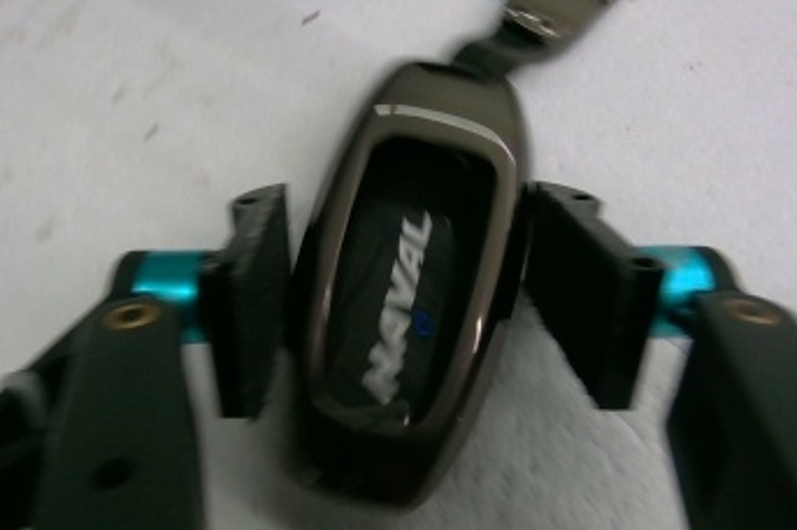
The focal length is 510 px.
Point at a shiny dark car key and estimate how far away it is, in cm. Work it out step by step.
Position in the image: (407, 268)
Edges: (329, 180), (525, 248)
Size in the image = √((525 − 329)² + (248 − 180)²) = 207 px
Actual size ≈ 3.9 cm
Distance = focal length × actual size ÷ size in the image = 510 × 3.9 ÷ 207 = 9.6 cm
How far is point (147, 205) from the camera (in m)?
0.115
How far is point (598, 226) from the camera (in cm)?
8.0
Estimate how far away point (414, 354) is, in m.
0.087
